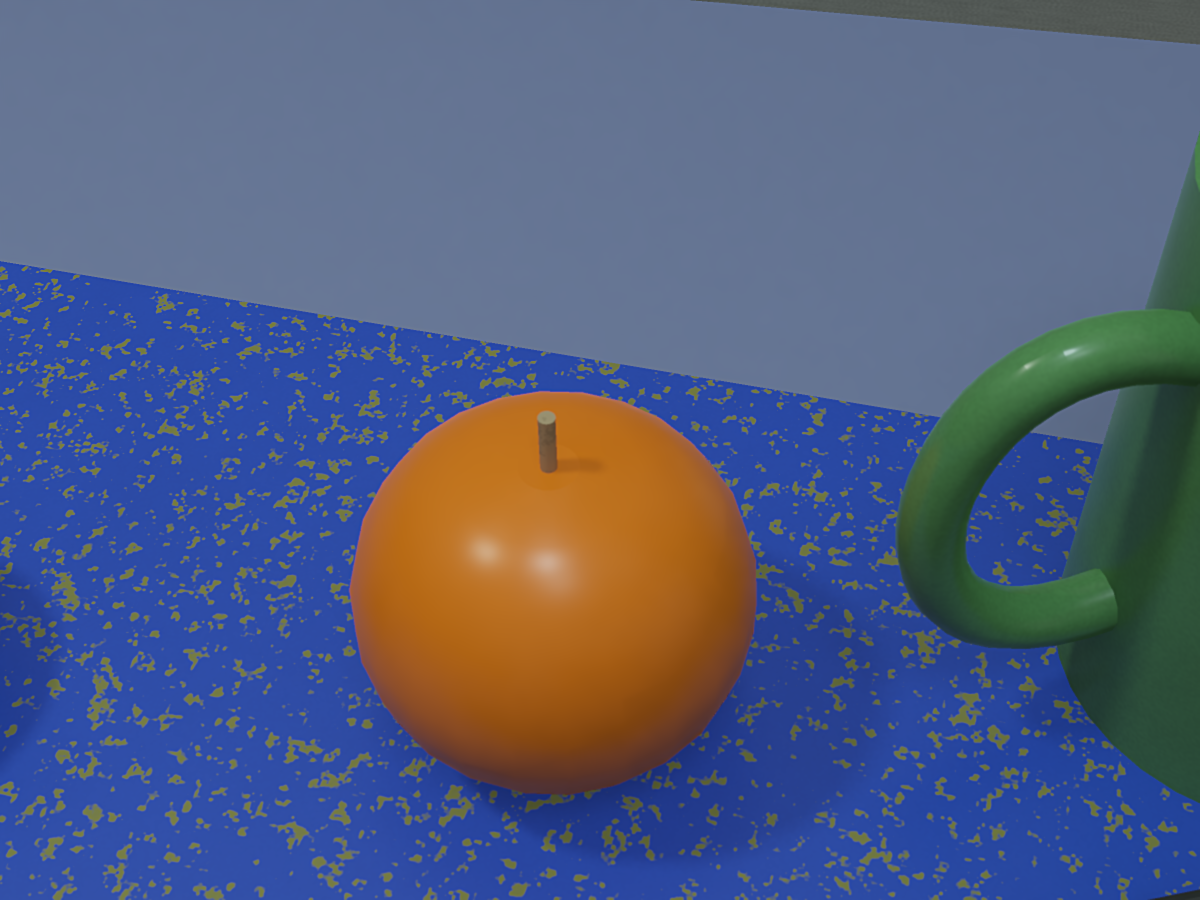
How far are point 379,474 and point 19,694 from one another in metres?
0.074

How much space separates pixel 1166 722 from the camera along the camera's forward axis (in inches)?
10.37

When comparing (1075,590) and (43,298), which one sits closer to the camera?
(1075,590)

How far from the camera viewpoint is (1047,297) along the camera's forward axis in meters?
0.350

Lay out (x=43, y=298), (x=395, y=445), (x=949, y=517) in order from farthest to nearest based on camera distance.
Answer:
(x=43, y=298), (x=395, y=445), (x=949, y=517)

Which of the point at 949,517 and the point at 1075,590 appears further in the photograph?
the point at 1075,590

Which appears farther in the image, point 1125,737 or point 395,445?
point 395,445

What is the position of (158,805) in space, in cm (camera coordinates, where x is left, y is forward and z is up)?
(7.0, 27.2, -5.6)

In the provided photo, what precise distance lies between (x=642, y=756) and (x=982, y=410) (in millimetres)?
70

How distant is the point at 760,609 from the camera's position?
29.7cm

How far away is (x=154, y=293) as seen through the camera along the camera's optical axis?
35.2 centimetres

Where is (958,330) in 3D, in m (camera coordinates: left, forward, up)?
(-0.072, 0.343, 0.024)

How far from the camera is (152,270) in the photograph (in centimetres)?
35.8

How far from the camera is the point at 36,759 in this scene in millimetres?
278

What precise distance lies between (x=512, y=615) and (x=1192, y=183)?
0.349 ft

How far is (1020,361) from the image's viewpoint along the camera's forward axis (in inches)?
8.71

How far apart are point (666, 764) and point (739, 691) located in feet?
0.062

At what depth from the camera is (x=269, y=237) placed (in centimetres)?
36.4

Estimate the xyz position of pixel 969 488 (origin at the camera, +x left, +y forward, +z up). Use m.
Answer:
(-0.050, 0.230, -0.005)

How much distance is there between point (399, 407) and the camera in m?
0.330

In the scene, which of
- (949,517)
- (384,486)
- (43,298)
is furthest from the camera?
(43,298)

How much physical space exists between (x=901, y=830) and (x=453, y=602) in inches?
3.29

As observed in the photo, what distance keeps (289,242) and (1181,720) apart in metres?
0.204
